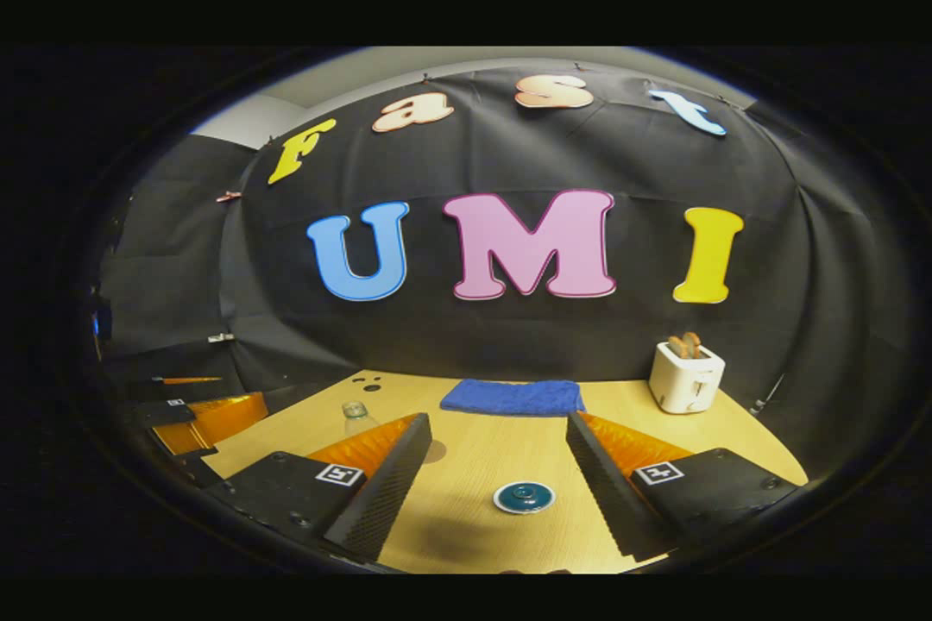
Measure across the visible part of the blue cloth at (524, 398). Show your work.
Real span ≈ 36.7 cm
Edge pixels: (444, 397), (582, 399)
Span in the image = √((582 - 444)² + (399 - 397)²) = 138 px
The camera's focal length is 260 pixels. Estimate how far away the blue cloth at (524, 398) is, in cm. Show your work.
Distance from the camera = focal length × real span / span in the image = 260 × 36.7 / 138 = 69.1 cm
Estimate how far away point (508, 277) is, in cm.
58.1
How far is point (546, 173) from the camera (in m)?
0.454
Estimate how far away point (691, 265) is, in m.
0.489
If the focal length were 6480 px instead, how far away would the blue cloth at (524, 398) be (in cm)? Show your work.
Distance from the camera = focal length × real span / span in the image = 6480 × 36.7 / 138 = 1723.3 cm
